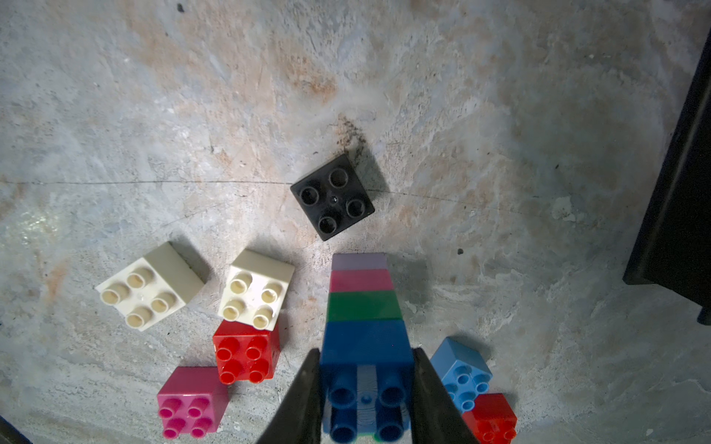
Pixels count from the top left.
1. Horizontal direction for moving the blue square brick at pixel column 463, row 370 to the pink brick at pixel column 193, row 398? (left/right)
left
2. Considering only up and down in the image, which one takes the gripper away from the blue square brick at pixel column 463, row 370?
up
